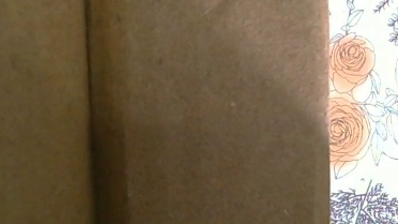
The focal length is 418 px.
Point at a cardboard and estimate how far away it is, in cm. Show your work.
Position in the image: (180, 126)
Edge pixels: (92, 116), (325, 115)
Apparent size = sqrt((325 - 92)^2 + (116 - 115)^2) = 233 px
Real size: about 3.7 cm
Distance = focal length * real size / apparent size = 418 * 3.7 / 233 = 6.6 cm
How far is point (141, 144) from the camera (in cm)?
6.4
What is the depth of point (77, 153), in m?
0.06
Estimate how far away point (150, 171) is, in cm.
6.4
